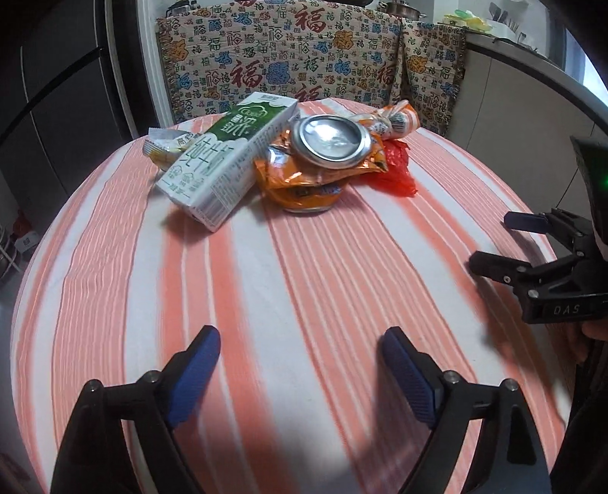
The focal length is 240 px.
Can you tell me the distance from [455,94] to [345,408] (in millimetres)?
1000

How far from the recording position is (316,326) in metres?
0.12

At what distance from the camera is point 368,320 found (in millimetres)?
127

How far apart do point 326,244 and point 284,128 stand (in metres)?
0.10

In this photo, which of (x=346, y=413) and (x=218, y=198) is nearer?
(x=346, y=413)

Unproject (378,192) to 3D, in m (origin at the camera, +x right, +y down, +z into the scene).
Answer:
(0.069, -0.051, 0.207)

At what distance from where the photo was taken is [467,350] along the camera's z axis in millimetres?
111

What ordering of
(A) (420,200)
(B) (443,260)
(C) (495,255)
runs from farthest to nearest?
(A) (420,200), (B) (443,260), (C) (495,255)

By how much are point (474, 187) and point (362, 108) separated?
0.856 feet

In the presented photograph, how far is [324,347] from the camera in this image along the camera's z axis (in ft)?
0.38

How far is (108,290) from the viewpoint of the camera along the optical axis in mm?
133

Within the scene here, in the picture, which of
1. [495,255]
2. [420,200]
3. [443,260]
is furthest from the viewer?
[420,200]

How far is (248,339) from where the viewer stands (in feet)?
0.39

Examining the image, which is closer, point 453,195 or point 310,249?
point 310,249

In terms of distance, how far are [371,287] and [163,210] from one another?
0.19m

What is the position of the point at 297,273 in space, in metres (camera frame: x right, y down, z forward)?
(-0.004, 0.017, 0.148)

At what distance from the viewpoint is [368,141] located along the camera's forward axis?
157 mm

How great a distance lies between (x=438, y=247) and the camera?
0.17 m

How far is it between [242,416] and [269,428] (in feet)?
0.05

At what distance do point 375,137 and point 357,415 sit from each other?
0.20 meters

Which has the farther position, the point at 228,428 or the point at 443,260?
the point at 443,260

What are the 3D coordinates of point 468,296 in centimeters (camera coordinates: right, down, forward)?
(12.0, 3.3, 13.7)

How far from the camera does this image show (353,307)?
5.22 inches
